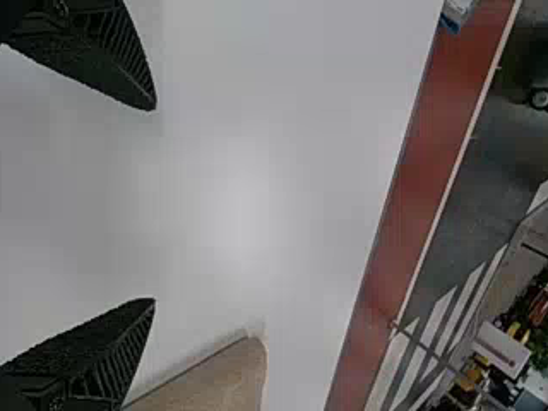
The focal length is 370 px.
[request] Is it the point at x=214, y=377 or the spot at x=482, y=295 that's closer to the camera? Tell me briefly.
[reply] Should be the point at x=214, y=377.
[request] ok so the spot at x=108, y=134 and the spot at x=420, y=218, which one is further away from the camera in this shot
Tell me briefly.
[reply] That's the spot at x=420, y=218.
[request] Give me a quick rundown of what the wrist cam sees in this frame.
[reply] Two black ridged gripper fingers come in from the left over a mostly bare, pale surface, with a tan item partly in view at the bottom. A reddish-brown strip runs along the right side of the surface. Beyond it are a grey floor with striped shadows and a cluttered area with mixed items.
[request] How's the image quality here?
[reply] Low-res and a bit soft
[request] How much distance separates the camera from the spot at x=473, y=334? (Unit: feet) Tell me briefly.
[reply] About 20.9 feet.
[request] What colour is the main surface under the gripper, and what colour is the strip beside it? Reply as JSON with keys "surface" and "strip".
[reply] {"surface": "white/light grey", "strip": "reddish-brown"}
